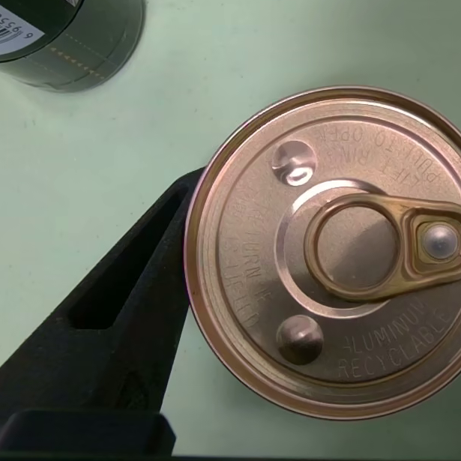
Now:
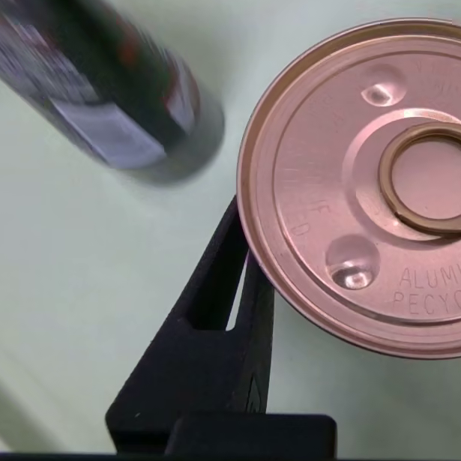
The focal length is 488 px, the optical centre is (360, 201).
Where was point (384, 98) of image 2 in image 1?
moved
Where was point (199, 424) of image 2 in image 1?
on the gripper
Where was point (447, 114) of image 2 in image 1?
moved
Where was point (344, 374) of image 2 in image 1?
hidden
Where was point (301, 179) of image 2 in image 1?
moved
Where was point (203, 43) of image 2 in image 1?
out of view
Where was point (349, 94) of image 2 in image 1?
moved
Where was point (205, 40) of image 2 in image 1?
out of view
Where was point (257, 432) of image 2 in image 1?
on the gripper
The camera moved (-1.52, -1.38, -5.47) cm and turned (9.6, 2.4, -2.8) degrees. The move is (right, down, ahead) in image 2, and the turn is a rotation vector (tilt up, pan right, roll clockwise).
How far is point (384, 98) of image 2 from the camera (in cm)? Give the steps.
In image 1: it moved, so can't triangulate
Depth by eye: about 9.7 cm
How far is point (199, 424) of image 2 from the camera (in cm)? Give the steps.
In image 1: it moves with the camera, so can't triangulate
Depth by eye: about 6.4 cm
